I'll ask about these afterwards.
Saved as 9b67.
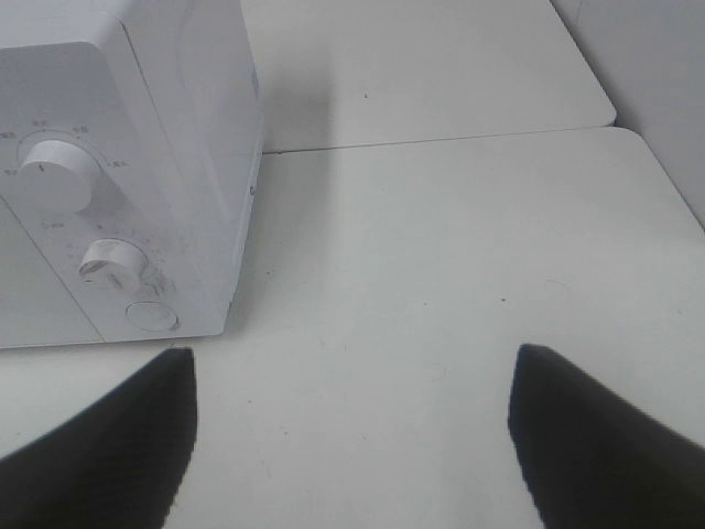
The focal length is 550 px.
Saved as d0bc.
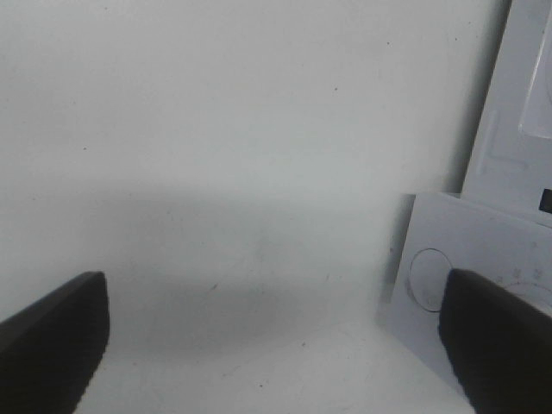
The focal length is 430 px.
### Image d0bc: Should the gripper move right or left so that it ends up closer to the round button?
right

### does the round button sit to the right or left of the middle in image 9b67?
left

